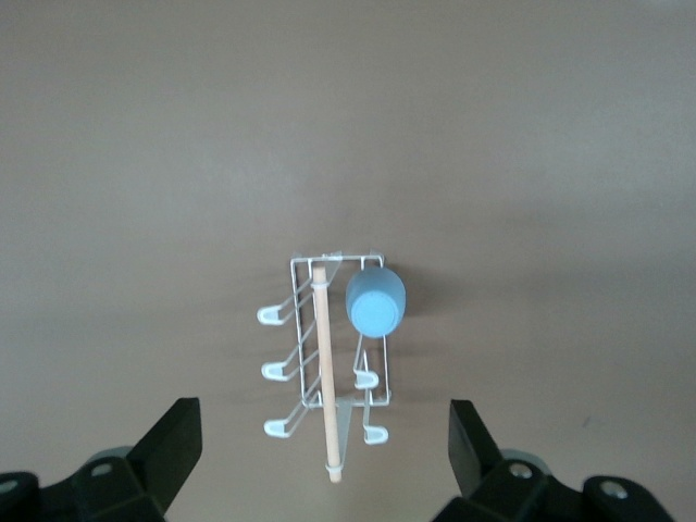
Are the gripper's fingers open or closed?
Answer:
Open, wide apart
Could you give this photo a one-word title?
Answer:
Rack
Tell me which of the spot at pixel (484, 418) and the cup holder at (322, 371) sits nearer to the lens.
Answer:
The cup holder at (322, 371) is the nearer one.
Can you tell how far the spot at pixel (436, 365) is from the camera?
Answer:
It's roughly 633 millimetres from the lens.
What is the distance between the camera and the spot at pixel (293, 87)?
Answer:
About 583 millimetres from the camera.
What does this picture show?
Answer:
A white wire rack with a wooden handle and a blue cup hung on one of its prongs sits on a plain grey surface, with two black gripper fingers at the bottom corners.
